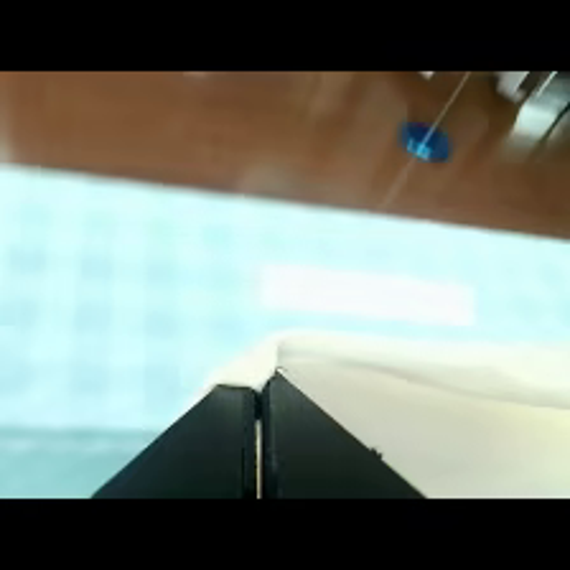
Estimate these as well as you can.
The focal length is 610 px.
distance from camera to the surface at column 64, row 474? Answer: 55.5 cm
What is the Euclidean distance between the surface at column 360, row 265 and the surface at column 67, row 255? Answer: 37.6 cm
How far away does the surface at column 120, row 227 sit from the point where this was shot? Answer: 74.7 cm
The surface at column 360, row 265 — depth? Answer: 82.6 cm
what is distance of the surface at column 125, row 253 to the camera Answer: 72.6 cm
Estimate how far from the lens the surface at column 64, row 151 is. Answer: 79.7 cm
